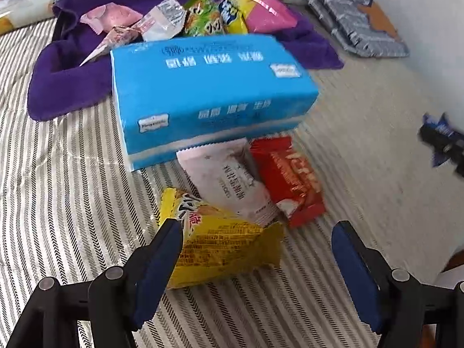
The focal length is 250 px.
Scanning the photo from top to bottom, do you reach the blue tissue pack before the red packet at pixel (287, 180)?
yes
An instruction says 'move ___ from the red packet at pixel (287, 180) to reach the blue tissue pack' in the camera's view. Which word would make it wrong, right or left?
right
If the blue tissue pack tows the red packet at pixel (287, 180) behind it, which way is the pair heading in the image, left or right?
left
